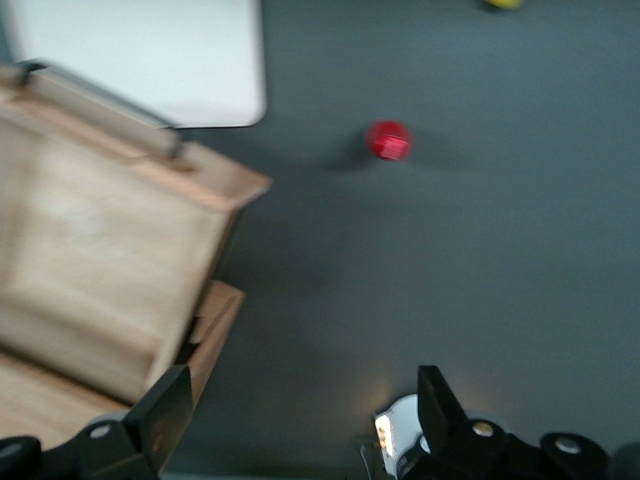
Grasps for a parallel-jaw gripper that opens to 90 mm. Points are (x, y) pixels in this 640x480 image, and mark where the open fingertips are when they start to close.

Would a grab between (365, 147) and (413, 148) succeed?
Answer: Yes

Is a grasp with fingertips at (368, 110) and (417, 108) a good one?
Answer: No

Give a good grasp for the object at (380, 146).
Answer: [[365, 140], [413, 143]]

